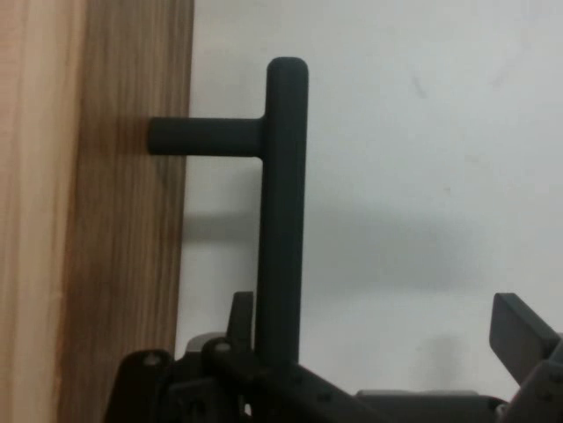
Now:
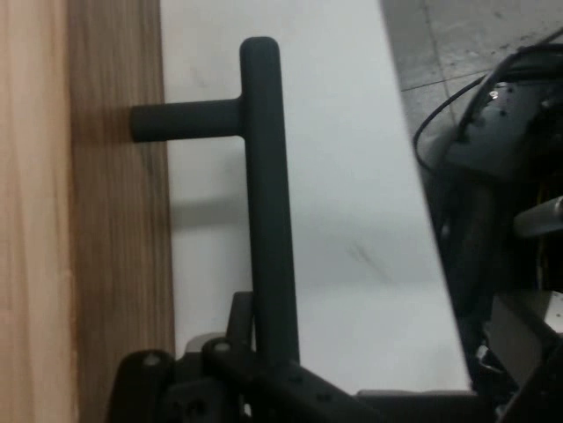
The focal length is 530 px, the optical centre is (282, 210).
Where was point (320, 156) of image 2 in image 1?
[551, 181]
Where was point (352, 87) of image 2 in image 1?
out of view
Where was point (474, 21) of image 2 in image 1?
out of view
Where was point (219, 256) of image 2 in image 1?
[430, 277]
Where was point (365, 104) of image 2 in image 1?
out of view
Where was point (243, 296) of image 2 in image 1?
on the gripper
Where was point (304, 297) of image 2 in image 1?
hidden
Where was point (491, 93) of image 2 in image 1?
out of view
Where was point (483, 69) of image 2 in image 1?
out of view
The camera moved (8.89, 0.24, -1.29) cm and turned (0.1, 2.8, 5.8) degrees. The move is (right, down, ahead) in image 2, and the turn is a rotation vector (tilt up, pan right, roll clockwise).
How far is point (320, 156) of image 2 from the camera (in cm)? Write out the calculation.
Same point in image 1: (551, 181)
Lens distortion: small
With the camera's turn undone = (551, 181) rotated by (-0.1, -2.8, -5.8) degrees = (515, 157)
Disparity in x = 515 - 320 = 195 px
Pixels from centre = 515 - 282 = 233 px
Depth = (focal length · move right - pixels from centre · move ahead) / disparity = (530 · 8.89 - 233 · (-1.29)) / 195 = (4711.7 - (-300.57)) / 195 = 5012.27 / 195 = 25.7 cm
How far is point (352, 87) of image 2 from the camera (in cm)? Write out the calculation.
Same point in image 1: out of view, so can't triangulate
Estimated depth ≈ 26.5 cm
